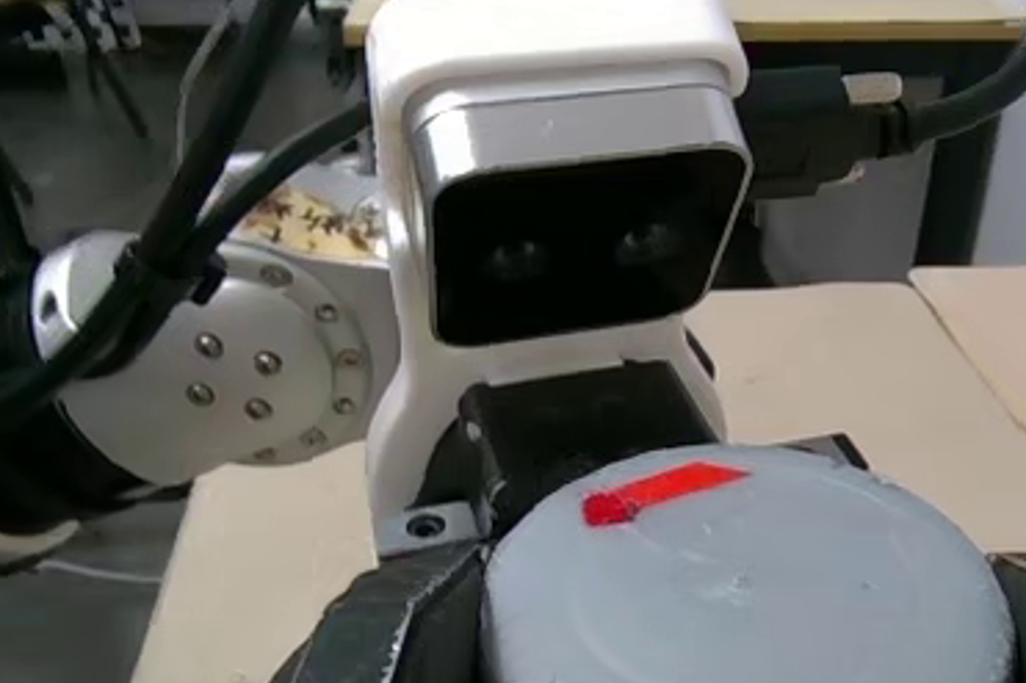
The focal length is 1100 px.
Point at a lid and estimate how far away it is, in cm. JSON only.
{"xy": [750, 645], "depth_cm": 9.0}
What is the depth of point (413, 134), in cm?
13.0
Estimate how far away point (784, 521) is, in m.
0.10
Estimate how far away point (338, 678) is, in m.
0.07
